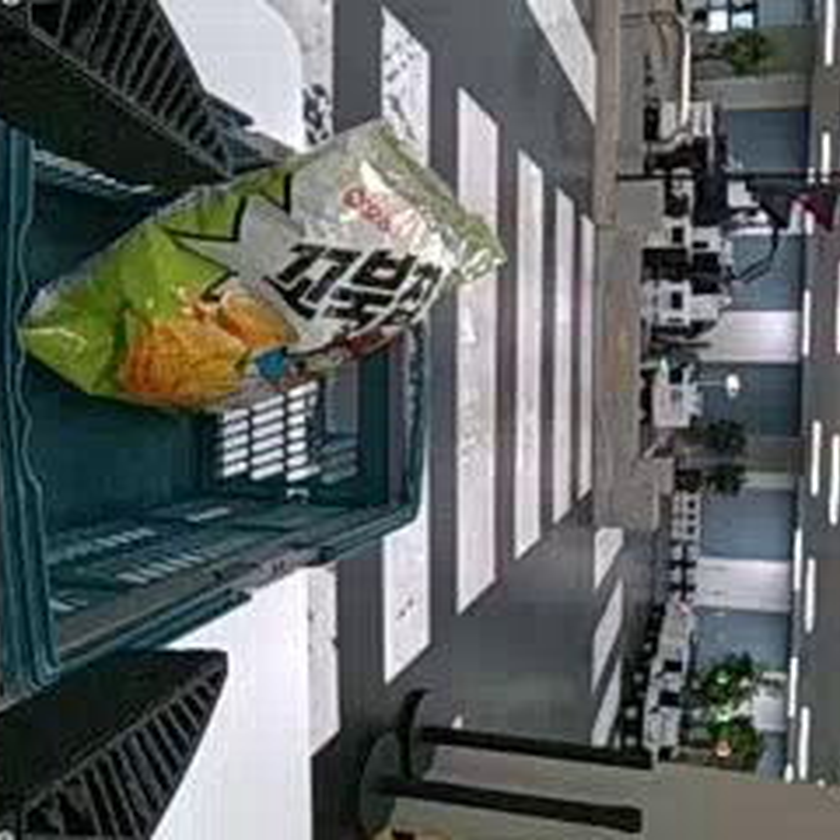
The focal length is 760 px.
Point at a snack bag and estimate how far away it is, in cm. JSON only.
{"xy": [278, 274], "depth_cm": 36.3}
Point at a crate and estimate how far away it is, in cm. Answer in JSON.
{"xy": [103, 516], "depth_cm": 43.5}
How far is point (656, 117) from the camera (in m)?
8.199
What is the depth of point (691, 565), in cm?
1392.9
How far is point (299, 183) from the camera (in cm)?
32.7
